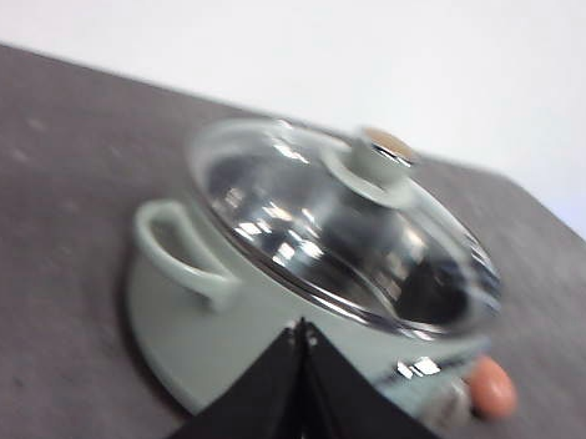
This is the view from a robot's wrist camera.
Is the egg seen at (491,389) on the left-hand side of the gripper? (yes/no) No.
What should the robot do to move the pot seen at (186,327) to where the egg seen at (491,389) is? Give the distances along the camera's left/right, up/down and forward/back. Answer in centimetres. right 23.0, then down 8.2, then forward 16.5
